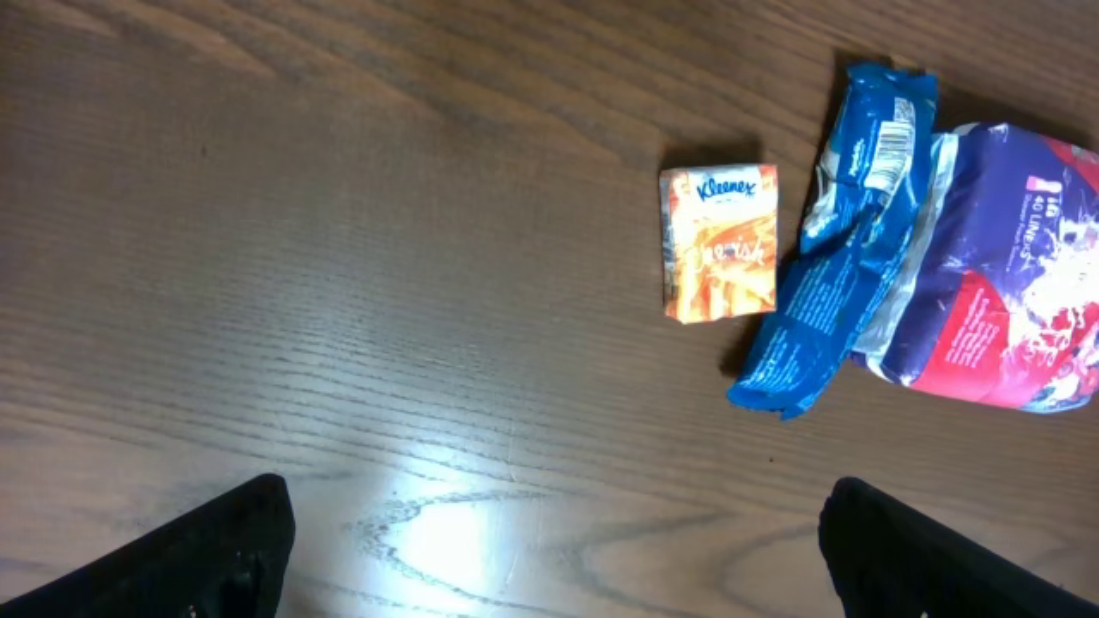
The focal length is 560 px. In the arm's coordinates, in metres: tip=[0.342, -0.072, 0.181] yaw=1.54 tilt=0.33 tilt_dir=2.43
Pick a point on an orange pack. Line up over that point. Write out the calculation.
Orange pack: pixel (718, 199)
Going straight down, the gripper lands at: (469, 302)
Error right in the image ≈ 0.112 m
Error up in the image ≈ 0.052 m
Image right, in the arm's axes = (cos(yaw), sin(yaw)) = (cos(1.54), sin(1.54)) = (0.031, 1.000)
Image up, in the arm's axes = (-sin(yaw), cos(yaw)) = (-1.000, 0.031)
Move = error right × image right + error up × image up = 0.112 × (0.031, 1.000) + 0.052 × (-1.000, 0.031) = (-0.049, 0.114) m
New position = tip + move = (0.342, -0.072) + (-0.049, 0.114) = (0.293, 0.042) m
Length of the move = √((-0.049)² + 0.114²) = 0.124 m
Lined up to begin with (within 0.02 m)? 0.124 ≥ 0.02, so no
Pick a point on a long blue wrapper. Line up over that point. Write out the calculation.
Long blue wrapper: pixel (876, 157)
Going straight down, the gripper lands at: (469, 302)
Error right in the image ≈ 0.193 m
Error up in the image ≈ 0.074 m
Image right, in the arm's axes = (cos(yaw), sin(yaw)) = (cos(1.54), sin(1.54)) = (0.031, 1.000)
Image up, in the arm's axes = (-sin(yaw), cos(yaw)) = (-1.000, 0.031)
Move = error right × image right + error up × image up = 0.193 × (0.031, 1.000) + 0.074 × (-1.000, 0.031) = (-0.068, 0.195) m
New position = tip + move = (0.342, -0.072) + (-0.068, 0.195) = (0.274, 0.123) m
Length of the move = √((-0.068)² + 0.195²) = 0.207 m
Lined up to begin with (within 0.02 m)? 0.207 ≥ 0.02, so no
